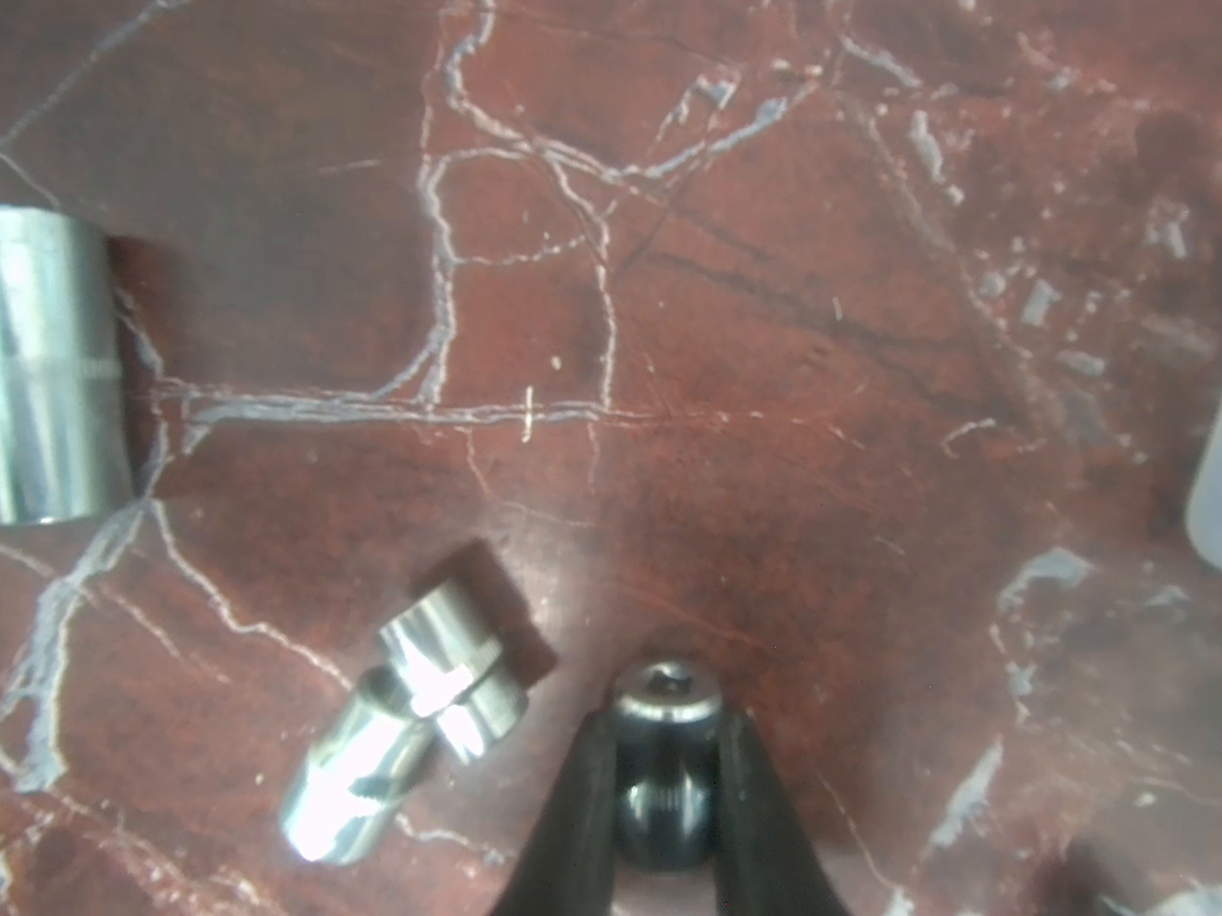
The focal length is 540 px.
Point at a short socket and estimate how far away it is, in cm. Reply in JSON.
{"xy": [354, 779], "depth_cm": 8.7}
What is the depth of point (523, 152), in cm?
9.4
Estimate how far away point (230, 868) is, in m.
0.11
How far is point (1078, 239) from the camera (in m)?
0.09
